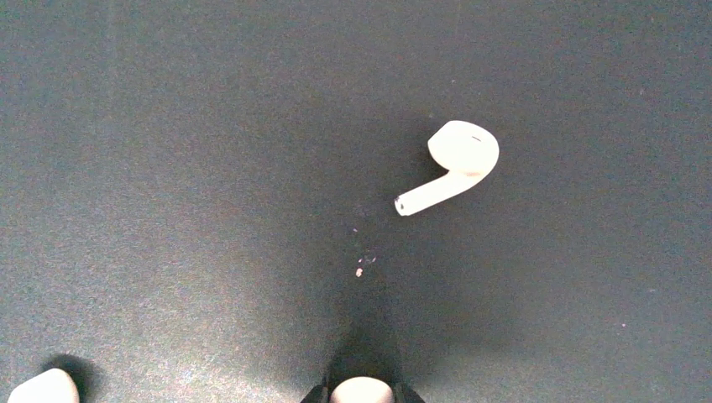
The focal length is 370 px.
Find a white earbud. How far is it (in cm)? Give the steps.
Position in the image: (463, 146)
Edge pixels: (400, 214), (485, 130)
Apparent span = sqrt((485 - 400)^2 + (214 - 130)^2) = 120 px
Real span ≈ 3.2 cm
Distance from the camera = focal length * real span / apparent span = 370 * 3.2 / 120 = 9.9 cm
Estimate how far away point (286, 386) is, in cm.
10.9
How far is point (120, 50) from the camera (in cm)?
10.3
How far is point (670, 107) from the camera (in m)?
0.11
